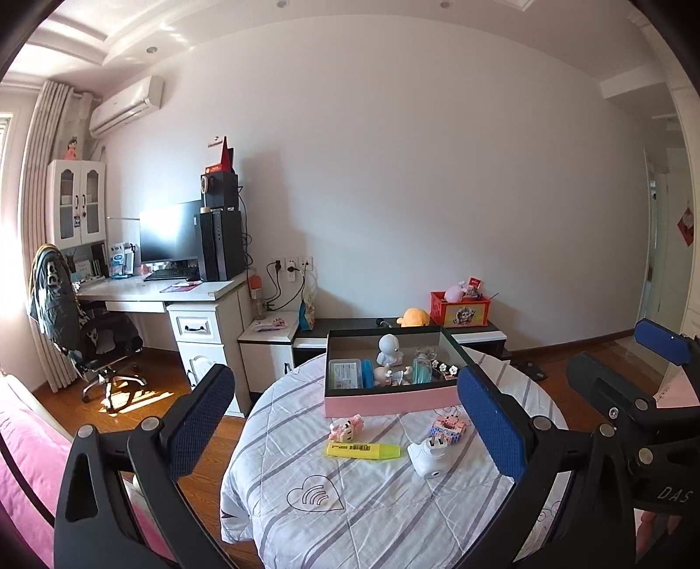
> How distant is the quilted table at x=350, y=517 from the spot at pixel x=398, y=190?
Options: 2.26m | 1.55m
1.55m
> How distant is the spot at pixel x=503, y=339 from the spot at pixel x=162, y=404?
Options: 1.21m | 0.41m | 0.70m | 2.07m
2.07m
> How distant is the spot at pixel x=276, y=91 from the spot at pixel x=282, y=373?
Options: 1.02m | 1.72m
1.72m
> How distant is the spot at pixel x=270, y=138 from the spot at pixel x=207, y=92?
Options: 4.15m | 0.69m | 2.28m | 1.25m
0.69m
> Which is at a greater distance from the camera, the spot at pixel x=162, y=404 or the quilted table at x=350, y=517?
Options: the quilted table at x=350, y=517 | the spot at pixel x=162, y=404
the spot at pixel x=162, y=404
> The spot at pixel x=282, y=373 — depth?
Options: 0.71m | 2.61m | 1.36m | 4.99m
1.36m
